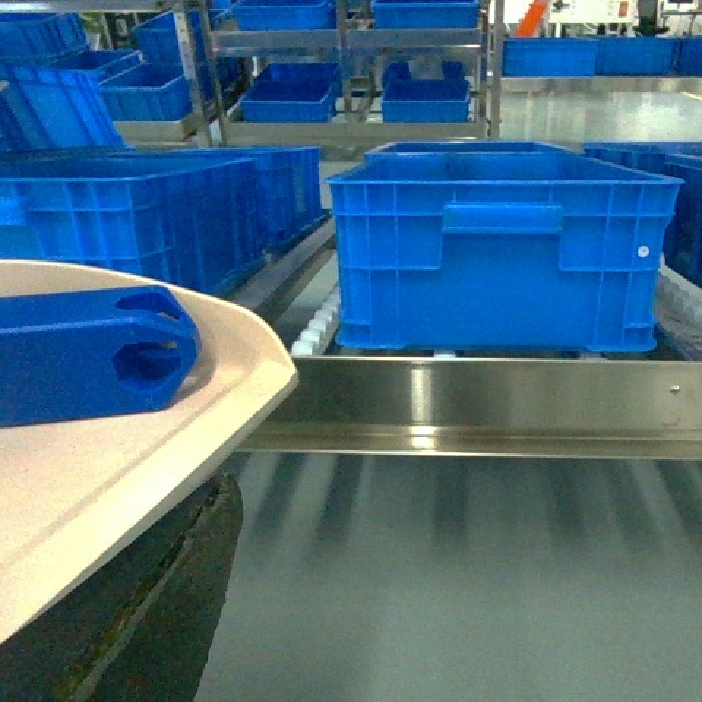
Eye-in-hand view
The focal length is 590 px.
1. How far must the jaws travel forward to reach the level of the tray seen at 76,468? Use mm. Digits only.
107
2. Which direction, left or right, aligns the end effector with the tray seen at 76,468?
left
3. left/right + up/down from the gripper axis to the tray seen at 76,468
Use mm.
153 to the left, 88 down
